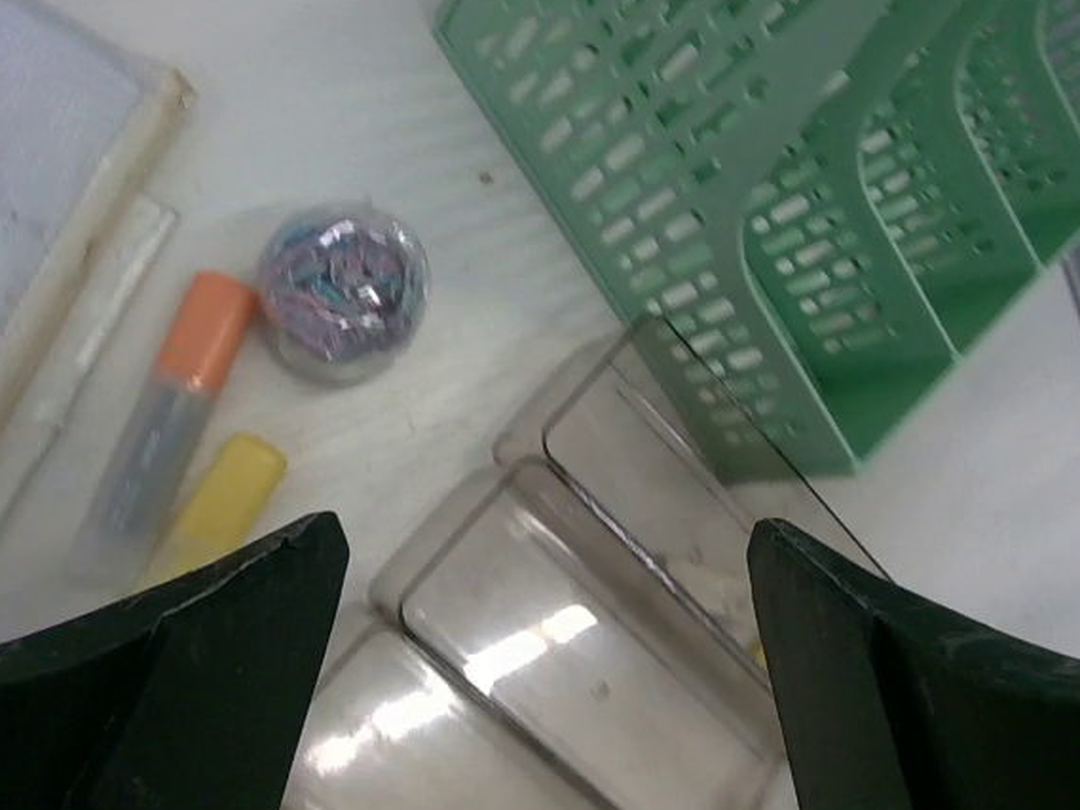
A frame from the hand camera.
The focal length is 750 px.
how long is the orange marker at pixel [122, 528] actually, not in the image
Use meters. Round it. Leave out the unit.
0.12

